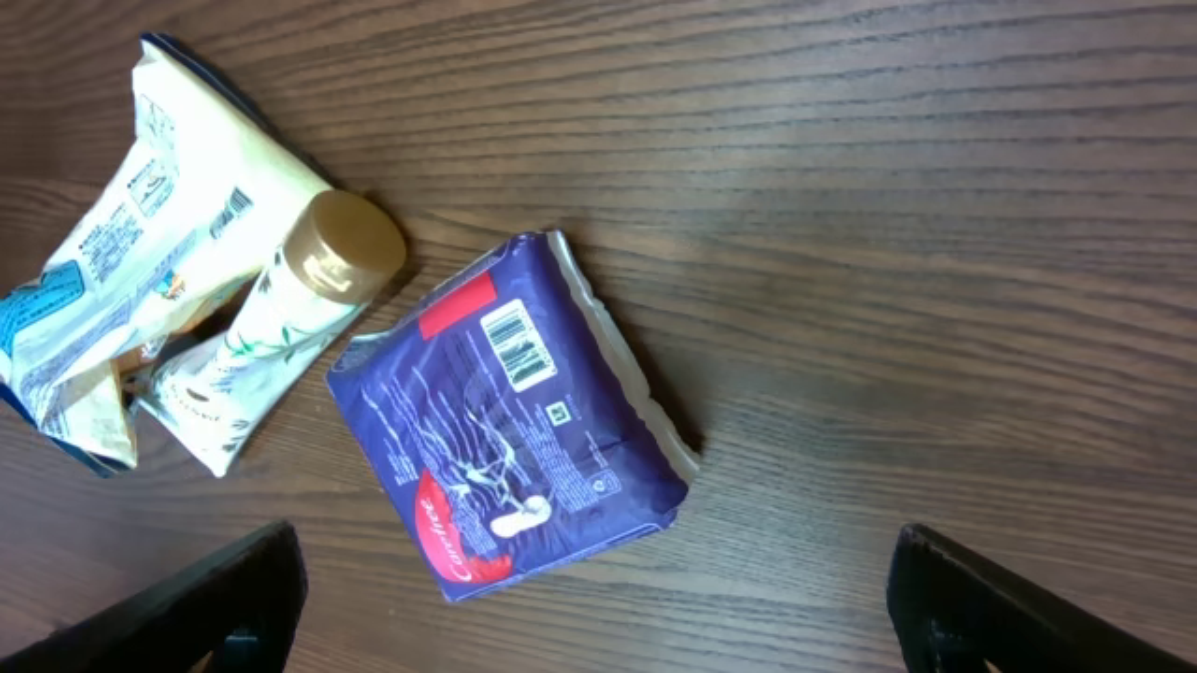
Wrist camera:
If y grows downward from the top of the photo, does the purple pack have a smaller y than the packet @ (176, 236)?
No.
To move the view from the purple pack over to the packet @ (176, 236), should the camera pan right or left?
Left.
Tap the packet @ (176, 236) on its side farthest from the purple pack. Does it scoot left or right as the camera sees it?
Right.
